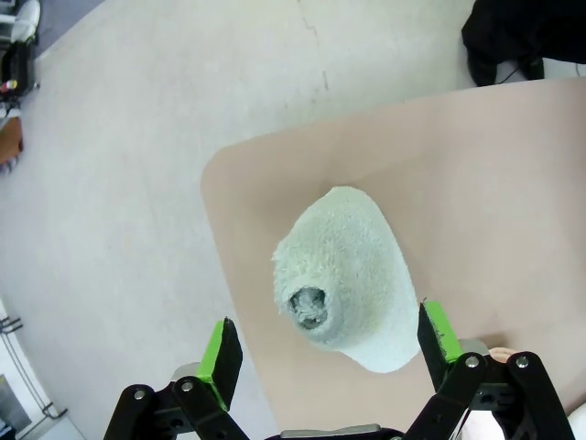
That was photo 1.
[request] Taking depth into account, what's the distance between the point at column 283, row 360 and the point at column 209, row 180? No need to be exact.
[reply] 0.21 metres
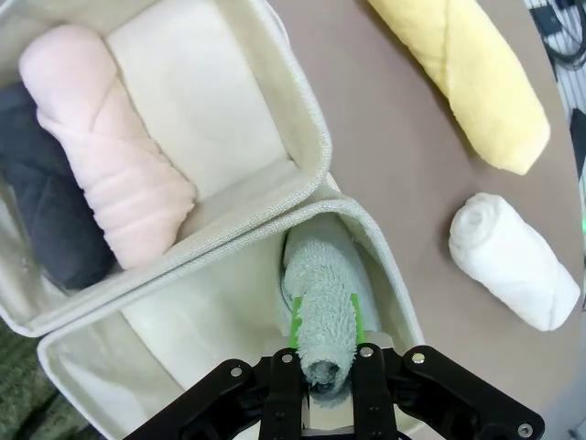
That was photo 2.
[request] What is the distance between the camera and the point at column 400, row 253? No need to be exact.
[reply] 0.37 metres
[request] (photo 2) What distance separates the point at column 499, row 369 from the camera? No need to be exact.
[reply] 0.49 metres
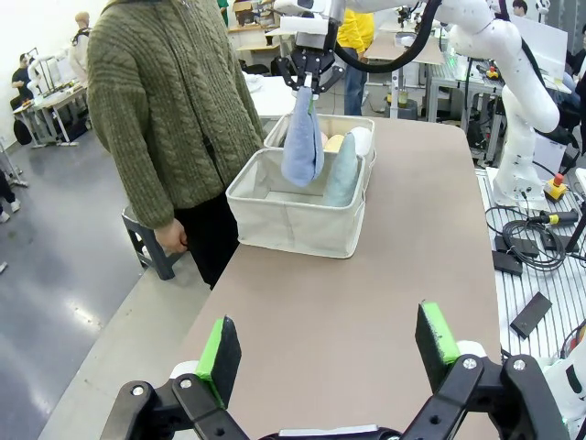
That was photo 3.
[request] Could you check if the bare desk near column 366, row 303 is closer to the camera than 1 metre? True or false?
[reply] true
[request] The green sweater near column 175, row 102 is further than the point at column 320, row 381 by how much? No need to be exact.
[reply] 0.12 metres
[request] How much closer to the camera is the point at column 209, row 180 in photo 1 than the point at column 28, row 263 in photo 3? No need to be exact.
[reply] 1.58 metres
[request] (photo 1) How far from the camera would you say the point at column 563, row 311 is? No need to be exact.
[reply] 0.29 metres
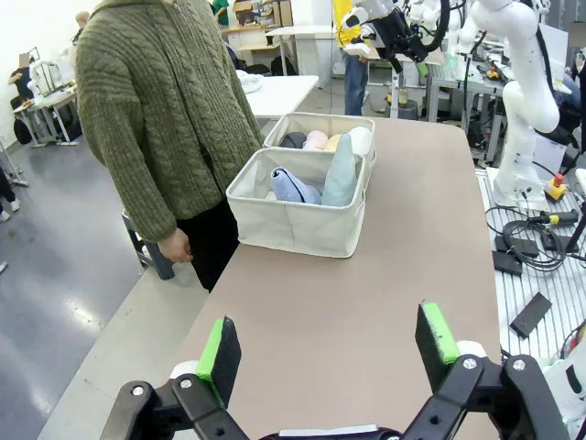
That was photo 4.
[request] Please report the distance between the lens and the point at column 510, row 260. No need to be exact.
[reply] 0.86 metres
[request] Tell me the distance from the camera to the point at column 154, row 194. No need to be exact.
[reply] 0.65 metres
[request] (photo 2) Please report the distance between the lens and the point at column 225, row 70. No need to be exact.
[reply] 0.27 metres
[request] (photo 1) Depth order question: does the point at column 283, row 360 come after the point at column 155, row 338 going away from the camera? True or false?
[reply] false
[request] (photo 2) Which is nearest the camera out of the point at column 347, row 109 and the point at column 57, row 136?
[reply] the point at column 57, row 136
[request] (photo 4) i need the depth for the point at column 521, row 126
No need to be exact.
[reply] 0.90 metres
